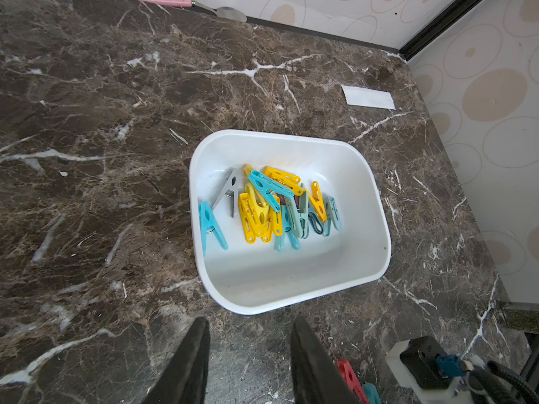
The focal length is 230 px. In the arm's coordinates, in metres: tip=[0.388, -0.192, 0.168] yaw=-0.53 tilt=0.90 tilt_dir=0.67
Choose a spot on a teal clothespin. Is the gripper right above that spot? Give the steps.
Teal clothespin: at (206, 216)
Where the gripper would land: (186, 307)
Gap right in the picture ≈ 0.012 m
Gap up in the picture ≈ 0.087 m
Picture right, in the arm's axes = (cos(yaw), sin(yaw)) = (cos(-0.53), sin(-0.53)) = (0.863, -0.506)
Picture up, in the arm's axes = (-sin(yaw), cos(yaw)) = (0.506, 0.863)
Move = gap right × picture right + gap up × picture up = 0.012 × (0.863, -0.506) + 0.087 × (0.506, 0.863) = (0.054, 0.069) m
New position = tip + move = (0.388, -0.192) + (0.054, 0.069) = (0.442, -0.123) m
Length of the move = √(0.054² + 0.069²) = 0.088 m
Lined up (within 0.02 m)? 0.088 ≥ 0.02, so no
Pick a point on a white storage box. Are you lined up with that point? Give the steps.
White storage box: at (256, 279)
Where the gripper would land: (186, 307)
Gap right in the picture ≈ 0.076 m
Gap up in the picture ≈ 0.025 m
Picture right, in the arm's axes = (cos(yaw), sin(yaw)) = (cos(-0.53), sin(-0.53)) = (0.863, -0.506)
Picture up, in the arm's axes = (-sin(yaw), cos(yaw)) = (0.506, 0.863)
Move = gap right × picture right + gap up × picture up = 0.076 × (0.863, -0.506) + 0.025 × (0.506, 0.863) = (0.078, -0.017) m
New position = tip + move = (0.388, -0.192) + (0.078, -0.017) = (0.466, -0.209) m
Length of the move = √(0.078² + (-0.017)²) = 0.080 m
Lined up (within 0.02 m)? 0.080 ≥ 0.02, so no
